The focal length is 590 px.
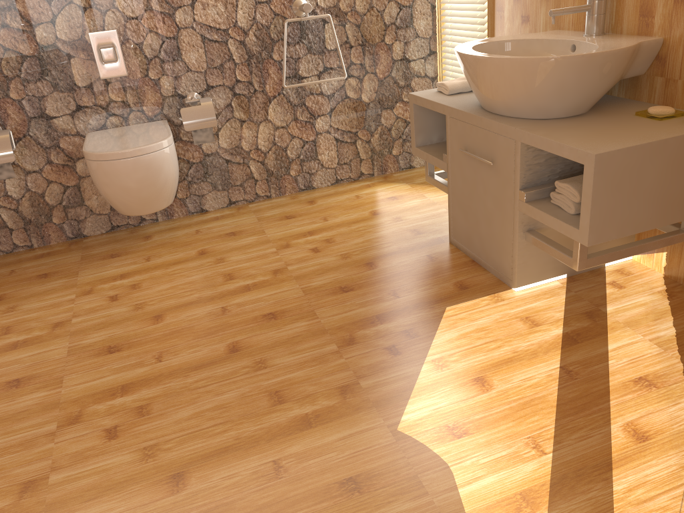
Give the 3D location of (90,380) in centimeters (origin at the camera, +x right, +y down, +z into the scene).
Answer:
(-78, 39, 184)

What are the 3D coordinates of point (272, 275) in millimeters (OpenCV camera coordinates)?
(-279, 76, 2367)

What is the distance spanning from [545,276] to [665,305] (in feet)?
1.25

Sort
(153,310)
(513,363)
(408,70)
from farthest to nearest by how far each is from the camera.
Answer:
(408,70)
(153,310)
(513,363)

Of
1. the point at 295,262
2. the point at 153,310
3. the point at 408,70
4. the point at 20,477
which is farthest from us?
the point at 408,70

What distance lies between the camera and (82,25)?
102 inches

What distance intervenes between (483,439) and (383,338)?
1.71ft

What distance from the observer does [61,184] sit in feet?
9.19

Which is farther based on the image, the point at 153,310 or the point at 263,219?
the point at 263,219

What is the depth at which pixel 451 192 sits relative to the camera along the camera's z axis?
2.35m

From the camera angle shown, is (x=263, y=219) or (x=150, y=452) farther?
(x=263, y=219)

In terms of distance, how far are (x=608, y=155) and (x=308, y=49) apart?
1806 millimetres

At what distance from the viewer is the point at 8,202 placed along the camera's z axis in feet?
9.04

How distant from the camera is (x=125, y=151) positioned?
2.36 m

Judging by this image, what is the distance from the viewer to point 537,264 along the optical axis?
2045mm

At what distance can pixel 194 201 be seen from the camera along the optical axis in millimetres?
3043

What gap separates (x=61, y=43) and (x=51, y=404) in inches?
64.6

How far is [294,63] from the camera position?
2942 millimetres

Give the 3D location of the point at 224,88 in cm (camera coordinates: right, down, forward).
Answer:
(-57, -82, 288)

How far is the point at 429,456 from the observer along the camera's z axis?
1.42 m

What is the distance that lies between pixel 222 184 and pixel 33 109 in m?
0.91

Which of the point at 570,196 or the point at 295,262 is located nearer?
the point at 570,196

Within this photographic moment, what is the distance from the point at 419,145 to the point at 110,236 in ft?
5.17
